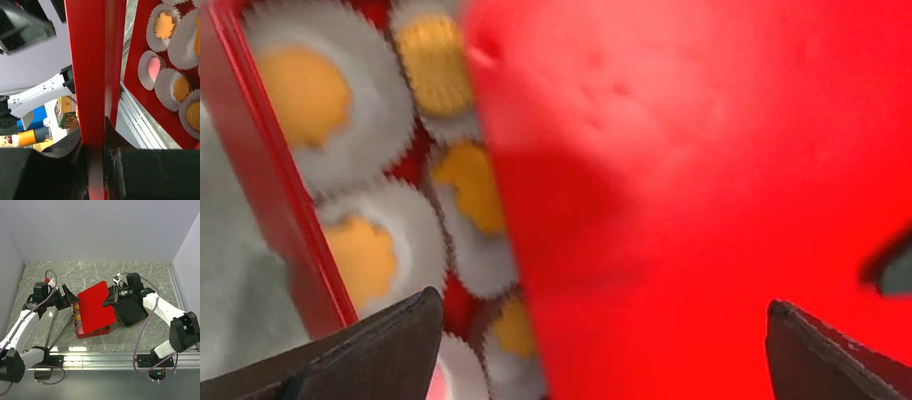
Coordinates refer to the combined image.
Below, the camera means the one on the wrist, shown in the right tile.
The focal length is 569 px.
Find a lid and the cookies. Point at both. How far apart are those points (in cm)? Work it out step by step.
Lid: at (729, 179), depth ≈ 20.8 cm
Cookies: at (301, 94), depth ≈ 22.6 cm
Offset in the image plane ≈ 17.2 cm
Depth offset = 22.6 - 20.8 = 1.8 cm
Straight-line distance = sqrt(offset in the image plane^2 + depth offset^2) = sqrt(17.2^2 + 1.8^2) = 17.3 cm
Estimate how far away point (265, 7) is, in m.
0.206
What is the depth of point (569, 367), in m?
0.222
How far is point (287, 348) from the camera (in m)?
0.255
